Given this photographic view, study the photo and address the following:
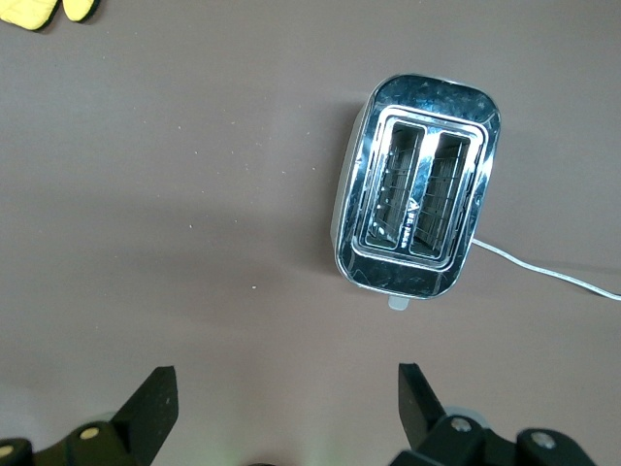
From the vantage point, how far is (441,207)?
46.5 cm

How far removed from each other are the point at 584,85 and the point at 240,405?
2.488 ft

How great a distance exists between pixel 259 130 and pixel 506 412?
637 mm

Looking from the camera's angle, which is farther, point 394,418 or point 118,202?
point 394,418

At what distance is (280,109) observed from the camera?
57.5 cm

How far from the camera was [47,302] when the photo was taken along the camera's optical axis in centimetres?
63.5

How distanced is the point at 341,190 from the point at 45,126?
1.578 ft

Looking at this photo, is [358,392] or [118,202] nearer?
[118,202]

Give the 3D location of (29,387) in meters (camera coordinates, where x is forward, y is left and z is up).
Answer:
(0.662, 0.504, -0.273)

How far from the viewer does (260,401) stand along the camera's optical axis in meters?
0.658

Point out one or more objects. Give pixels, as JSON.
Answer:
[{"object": "toaster", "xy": [417, 223]}]

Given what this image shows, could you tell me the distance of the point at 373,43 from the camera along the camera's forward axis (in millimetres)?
556

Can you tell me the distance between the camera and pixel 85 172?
0.596 meters

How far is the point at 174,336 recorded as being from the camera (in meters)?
0.640

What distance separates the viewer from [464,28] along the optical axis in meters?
0.550

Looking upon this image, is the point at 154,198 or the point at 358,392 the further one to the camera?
the point at 358,392

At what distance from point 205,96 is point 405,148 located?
319 millimetres

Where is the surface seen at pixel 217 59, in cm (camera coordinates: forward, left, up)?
(56.4, 14.4, 26.4)
